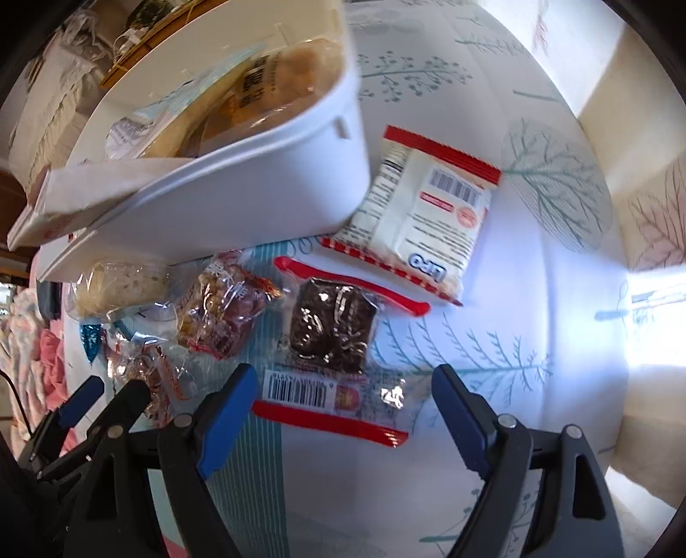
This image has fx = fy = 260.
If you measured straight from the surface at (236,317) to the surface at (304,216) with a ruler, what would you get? 0.064 m
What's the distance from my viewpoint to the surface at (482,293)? 0.118 m
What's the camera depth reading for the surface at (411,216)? 0.115 m
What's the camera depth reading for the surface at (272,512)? 0.127 m
